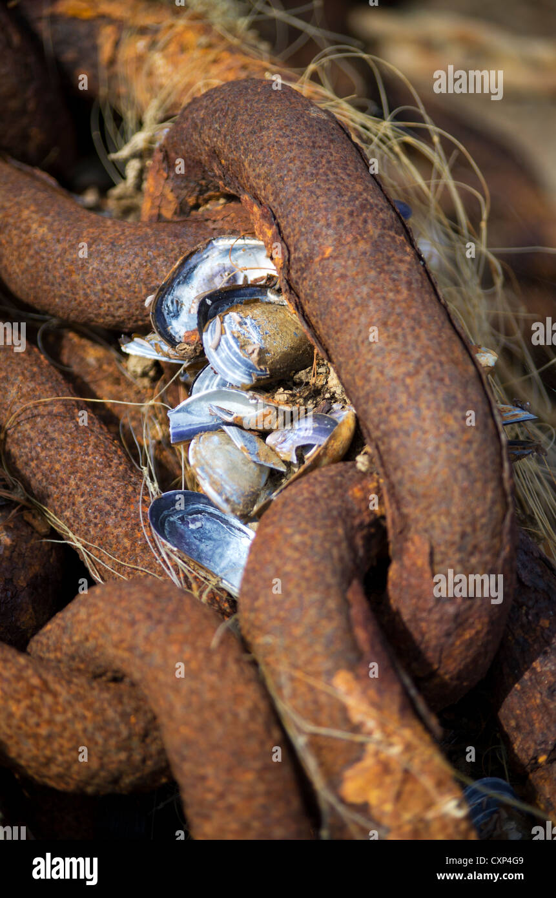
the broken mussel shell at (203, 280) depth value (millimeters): 295
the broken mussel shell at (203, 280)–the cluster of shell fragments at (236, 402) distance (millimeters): 49
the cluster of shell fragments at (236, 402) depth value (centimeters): 28.1
